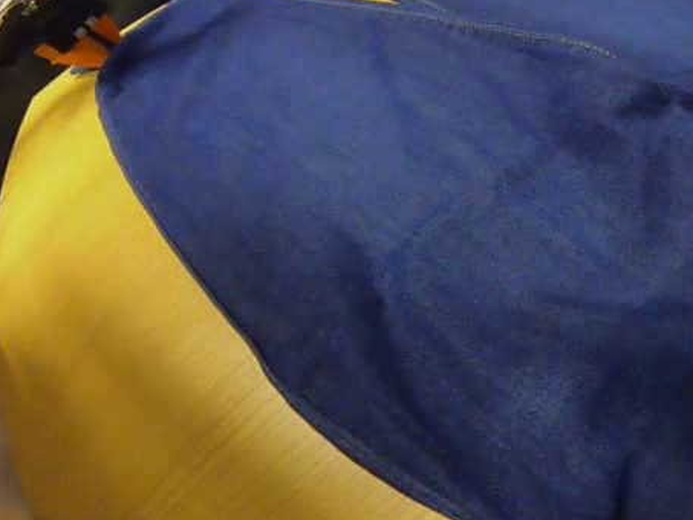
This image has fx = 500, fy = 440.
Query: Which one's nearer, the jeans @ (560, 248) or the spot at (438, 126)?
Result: the jeans @ (560, 248)
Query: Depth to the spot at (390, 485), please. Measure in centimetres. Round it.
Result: roughly 15 centimetres
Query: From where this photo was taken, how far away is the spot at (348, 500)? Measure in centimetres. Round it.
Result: roughly 16 centimetres
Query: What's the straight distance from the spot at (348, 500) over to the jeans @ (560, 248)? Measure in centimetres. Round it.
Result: roughly 13 centimetres
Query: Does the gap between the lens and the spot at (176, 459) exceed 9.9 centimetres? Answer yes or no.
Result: yes
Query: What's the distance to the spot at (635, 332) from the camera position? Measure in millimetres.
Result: roughly 133 millimetres
